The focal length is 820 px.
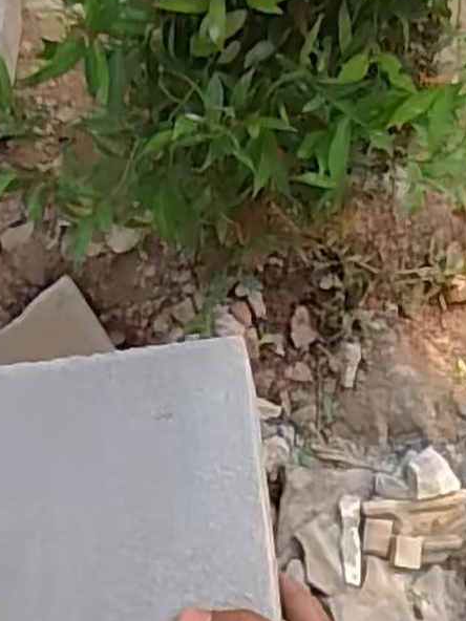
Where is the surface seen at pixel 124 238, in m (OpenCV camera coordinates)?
(-0.158, -0.107, 1.199)

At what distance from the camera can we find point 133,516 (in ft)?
1.369

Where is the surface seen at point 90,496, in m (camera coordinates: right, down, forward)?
(-0.071, 0.091, 0.424)

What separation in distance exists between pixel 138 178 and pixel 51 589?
394 millimetres

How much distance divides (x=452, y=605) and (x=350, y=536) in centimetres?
18.1

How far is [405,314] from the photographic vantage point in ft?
4.368

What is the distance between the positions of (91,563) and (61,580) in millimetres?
16

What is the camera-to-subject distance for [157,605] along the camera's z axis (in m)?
0.398

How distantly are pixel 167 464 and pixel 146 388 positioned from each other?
4.1cm

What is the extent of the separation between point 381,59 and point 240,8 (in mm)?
118

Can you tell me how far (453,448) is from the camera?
1353 millimetres

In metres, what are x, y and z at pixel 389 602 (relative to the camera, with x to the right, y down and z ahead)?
(0.232, 0.426, 1.274)

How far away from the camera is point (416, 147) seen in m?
0.749

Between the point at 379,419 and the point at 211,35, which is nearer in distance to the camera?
the point at 211,35

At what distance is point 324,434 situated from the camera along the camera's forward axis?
133.5 centimetres

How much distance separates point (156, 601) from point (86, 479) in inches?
2.71

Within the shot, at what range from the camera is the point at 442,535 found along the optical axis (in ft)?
4.368

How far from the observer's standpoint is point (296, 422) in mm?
1329

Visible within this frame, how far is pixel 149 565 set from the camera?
0.407 m
